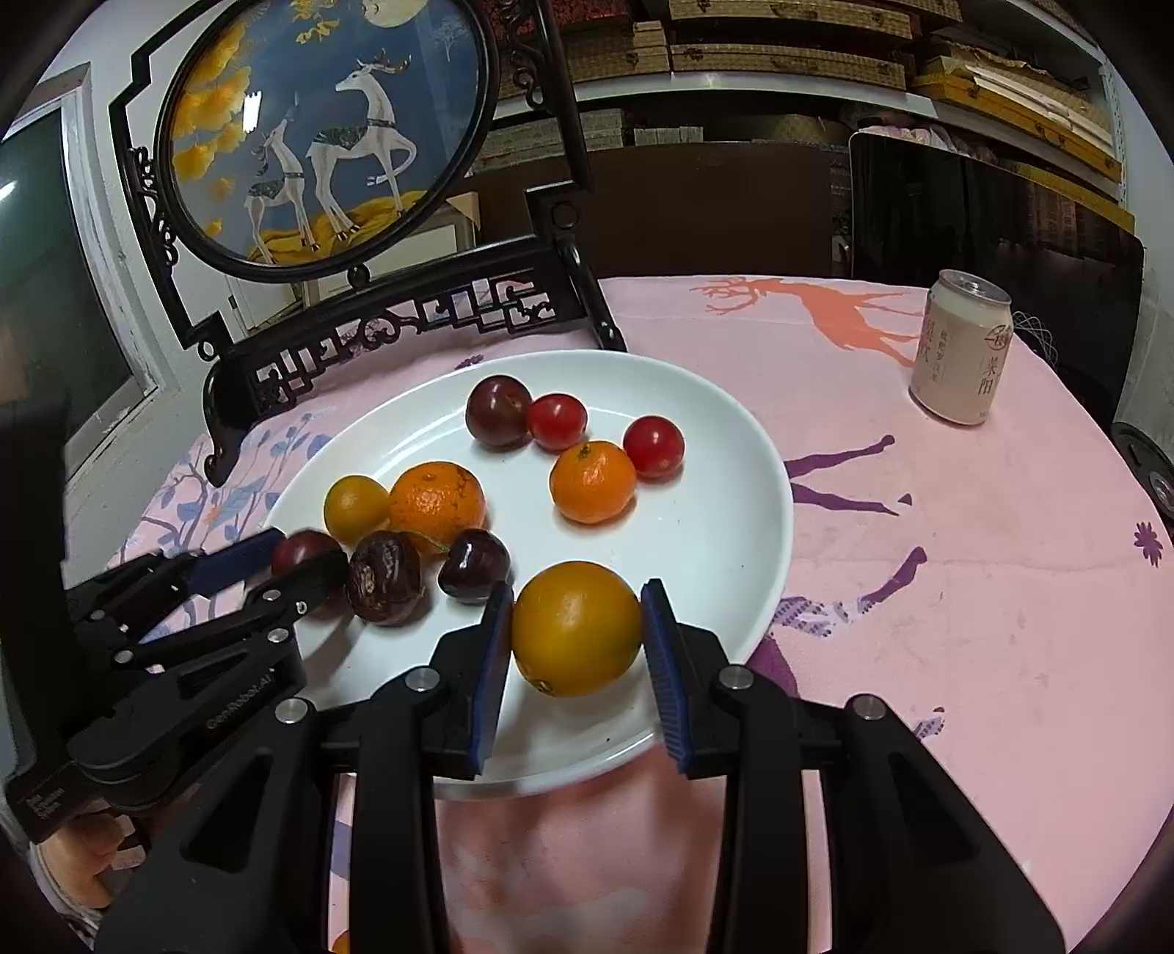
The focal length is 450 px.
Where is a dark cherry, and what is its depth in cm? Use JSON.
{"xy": [478, 558], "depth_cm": 17.1}
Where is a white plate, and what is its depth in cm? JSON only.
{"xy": [711, 531], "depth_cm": 18.6}
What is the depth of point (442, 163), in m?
0.274
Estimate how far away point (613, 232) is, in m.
0.922
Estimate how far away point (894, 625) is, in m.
0.141
